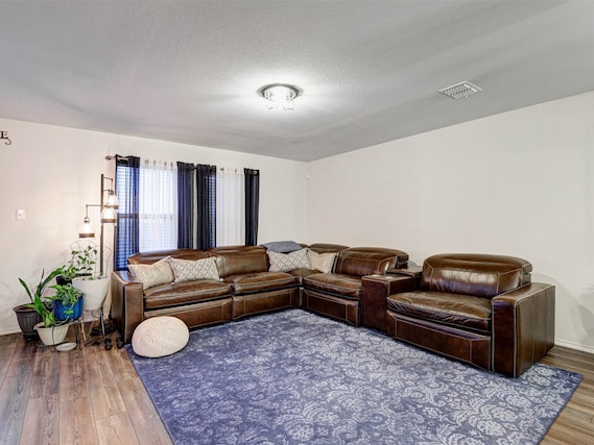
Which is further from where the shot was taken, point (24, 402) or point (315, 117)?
point (315, 117)

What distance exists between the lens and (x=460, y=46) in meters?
2.22

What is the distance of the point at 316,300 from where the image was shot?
4.45m

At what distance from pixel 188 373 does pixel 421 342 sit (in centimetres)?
224

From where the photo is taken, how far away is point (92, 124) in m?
3.89

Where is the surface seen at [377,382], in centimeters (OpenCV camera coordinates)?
(65, 130, 255)

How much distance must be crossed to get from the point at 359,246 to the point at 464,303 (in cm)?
248

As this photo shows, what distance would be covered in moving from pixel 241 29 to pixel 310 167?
451 cm

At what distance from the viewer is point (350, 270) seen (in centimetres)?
477

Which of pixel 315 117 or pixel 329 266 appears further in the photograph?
pixel 329 266

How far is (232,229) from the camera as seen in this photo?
5.40m

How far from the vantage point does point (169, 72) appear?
2.55 metres

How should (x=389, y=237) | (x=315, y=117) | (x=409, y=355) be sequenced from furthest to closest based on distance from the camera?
(x=389, y=237) → (x=315, y=117) → (x=409, y=355)

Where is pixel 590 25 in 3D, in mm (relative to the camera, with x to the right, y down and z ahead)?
(1855, -1248, 2010)

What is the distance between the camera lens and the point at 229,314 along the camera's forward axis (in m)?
4.07

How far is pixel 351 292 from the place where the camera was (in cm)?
397

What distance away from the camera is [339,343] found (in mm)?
3395

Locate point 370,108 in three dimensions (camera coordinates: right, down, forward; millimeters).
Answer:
(796, -1241, 3437)

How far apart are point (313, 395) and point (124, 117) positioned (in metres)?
3.52

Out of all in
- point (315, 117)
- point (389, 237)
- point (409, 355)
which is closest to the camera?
point (409, 355)

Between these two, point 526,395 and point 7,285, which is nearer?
point 526,395

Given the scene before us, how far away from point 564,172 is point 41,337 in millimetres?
5683

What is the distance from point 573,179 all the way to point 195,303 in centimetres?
431
